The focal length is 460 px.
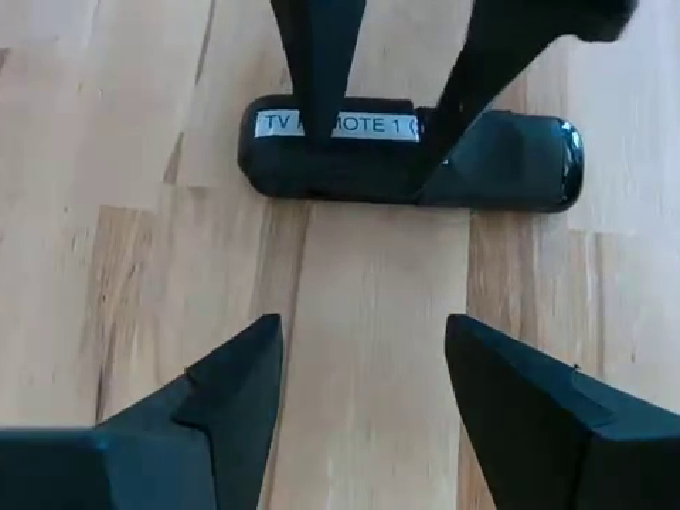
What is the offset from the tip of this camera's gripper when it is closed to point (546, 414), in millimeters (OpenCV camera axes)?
(23, 4, -42)

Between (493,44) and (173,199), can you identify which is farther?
(173,199)

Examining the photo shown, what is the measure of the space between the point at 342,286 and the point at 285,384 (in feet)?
0.15

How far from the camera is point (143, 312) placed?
0.18 meters

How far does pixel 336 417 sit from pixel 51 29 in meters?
0.21

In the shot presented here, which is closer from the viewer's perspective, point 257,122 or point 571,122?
point 257,122

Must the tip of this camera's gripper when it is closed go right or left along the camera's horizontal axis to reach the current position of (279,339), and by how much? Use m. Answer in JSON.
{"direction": "left", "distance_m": 0.020}

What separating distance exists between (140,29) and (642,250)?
24.7 centimetres

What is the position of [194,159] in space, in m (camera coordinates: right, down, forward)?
(-0.062, -0.041, 0.193)

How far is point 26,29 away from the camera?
0.20 metres

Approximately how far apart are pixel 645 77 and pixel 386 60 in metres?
0.13

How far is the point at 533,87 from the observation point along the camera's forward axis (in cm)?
22.1

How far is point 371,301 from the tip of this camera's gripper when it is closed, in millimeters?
79

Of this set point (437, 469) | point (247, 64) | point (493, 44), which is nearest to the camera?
point (493, 44)

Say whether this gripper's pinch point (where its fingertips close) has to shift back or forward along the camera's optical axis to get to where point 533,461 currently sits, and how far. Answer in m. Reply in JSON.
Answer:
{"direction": "back", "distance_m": 0.038}

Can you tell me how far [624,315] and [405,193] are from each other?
0.11 meters

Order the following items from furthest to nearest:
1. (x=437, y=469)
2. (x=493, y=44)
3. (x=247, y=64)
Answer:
(x=247, y=64), (x=437, y=469), (x=493, y=44)

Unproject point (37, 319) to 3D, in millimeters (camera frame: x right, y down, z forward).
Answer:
(-116, 25, 171)

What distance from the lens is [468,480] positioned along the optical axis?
17.7cm

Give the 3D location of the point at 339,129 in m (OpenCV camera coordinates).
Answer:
(-0.001, -0.049, 0.182)

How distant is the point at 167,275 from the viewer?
0.593ft

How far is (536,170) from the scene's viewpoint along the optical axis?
18.8cm

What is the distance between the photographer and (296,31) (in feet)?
0.46

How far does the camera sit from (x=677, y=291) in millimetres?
206

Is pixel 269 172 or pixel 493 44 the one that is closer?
pixel 493 44

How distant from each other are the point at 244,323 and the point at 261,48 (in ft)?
0.41

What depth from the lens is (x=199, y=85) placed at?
0.658 feet
